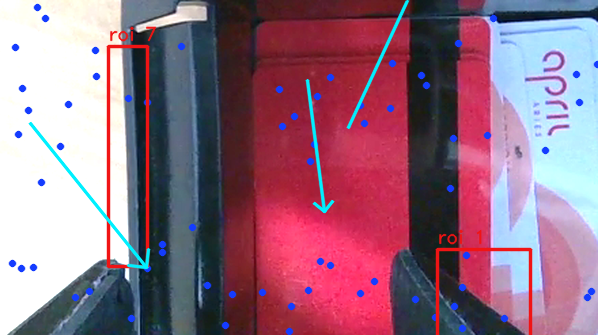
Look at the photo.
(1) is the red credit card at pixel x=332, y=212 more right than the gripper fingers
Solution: yep
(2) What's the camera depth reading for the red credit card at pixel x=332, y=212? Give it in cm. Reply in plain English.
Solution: The red credit card at pixel x=332, y=212 sits about 11 cm away.
